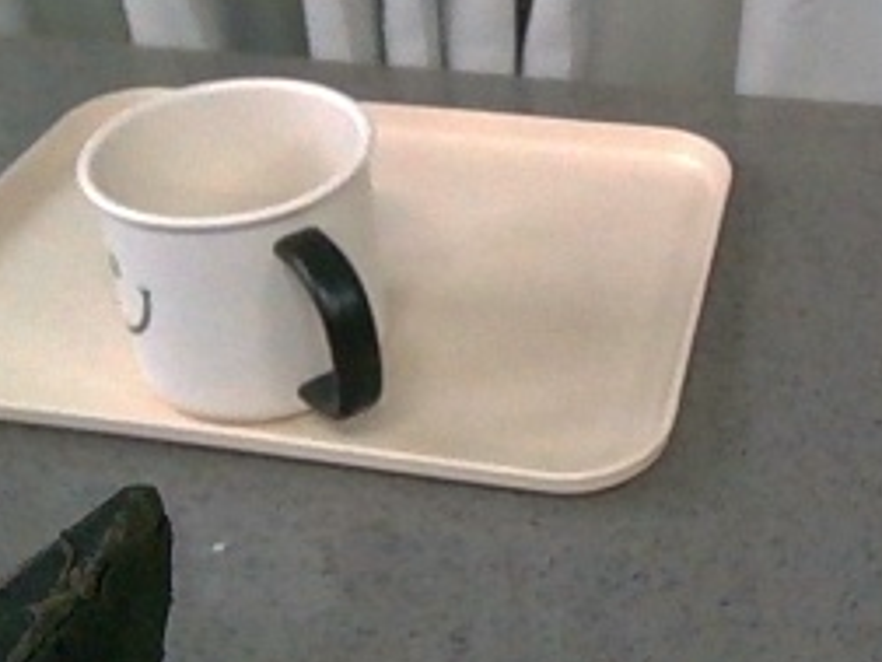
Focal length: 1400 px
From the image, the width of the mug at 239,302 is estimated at 8.2 centimeters.
